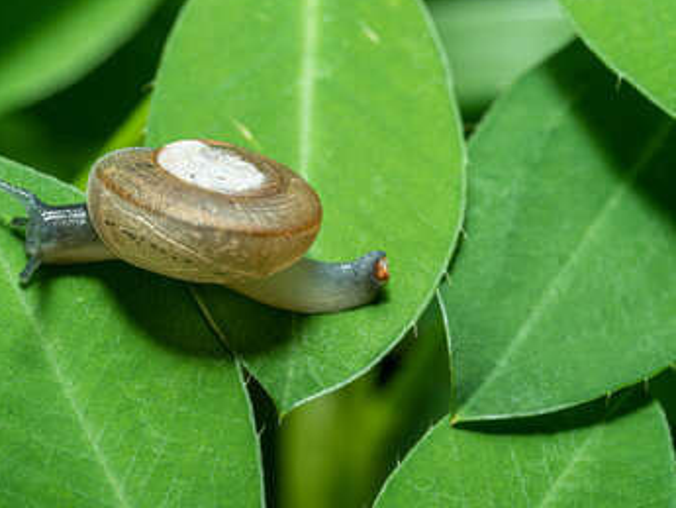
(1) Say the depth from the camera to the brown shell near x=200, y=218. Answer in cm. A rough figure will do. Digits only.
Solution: 10
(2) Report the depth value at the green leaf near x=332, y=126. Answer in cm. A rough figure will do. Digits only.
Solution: 10
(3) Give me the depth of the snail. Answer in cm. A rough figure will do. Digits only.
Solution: 10
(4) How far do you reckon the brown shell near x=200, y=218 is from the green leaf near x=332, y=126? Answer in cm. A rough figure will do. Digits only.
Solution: 1
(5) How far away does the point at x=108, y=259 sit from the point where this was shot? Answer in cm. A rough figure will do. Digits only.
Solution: 10
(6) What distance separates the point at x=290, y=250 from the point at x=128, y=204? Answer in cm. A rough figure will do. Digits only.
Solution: 1
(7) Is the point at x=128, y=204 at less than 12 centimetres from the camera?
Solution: yes
